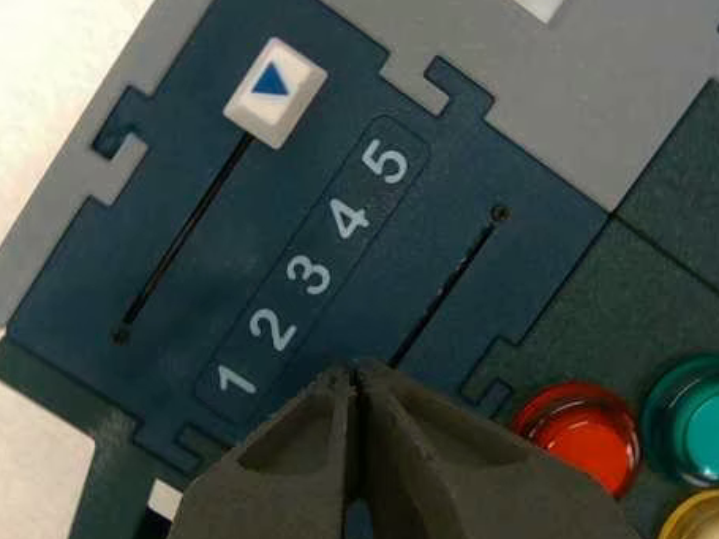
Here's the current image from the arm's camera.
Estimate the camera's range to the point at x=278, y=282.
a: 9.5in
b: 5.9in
b
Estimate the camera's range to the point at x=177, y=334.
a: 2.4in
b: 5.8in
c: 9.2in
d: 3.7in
b
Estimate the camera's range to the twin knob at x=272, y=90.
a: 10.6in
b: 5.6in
b
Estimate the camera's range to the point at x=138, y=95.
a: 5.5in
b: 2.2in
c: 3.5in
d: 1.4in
a
